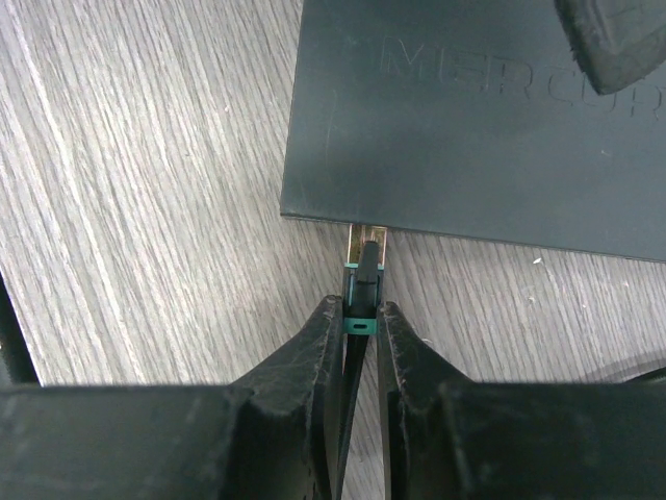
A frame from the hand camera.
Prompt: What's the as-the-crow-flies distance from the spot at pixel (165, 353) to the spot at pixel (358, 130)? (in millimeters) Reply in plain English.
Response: The real-world distance between the spot at pixel (165, 353) and the spot at pixel (358, 130) is approximately 95mm.

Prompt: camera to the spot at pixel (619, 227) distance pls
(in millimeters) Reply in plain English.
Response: The picture puts the spot at pixel (619, 227) at a depth of 131mm.

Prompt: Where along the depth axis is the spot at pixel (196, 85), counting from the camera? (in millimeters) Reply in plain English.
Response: Along the camera's viewing axis, the spot at pixel (196, 85) is 152mm out.

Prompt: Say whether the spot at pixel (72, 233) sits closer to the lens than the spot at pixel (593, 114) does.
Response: no

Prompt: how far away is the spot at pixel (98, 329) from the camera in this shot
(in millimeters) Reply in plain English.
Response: The camera is separated from the spot at pixel (98, 329) by 151mm.

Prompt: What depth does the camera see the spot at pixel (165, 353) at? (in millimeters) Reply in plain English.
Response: The z-distance from the camera to the spot at pixel (165, 353) is 152mm.

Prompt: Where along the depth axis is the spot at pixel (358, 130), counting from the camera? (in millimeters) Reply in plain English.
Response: The spot at pixel (358, 130) appears at a camera distance of 129mm.

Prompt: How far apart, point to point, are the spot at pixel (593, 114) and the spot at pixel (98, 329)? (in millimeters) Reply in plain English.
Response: The direct distance between the spot at pixel (593, 114) and the spot at pixel (98, 329) works out to 170mm.

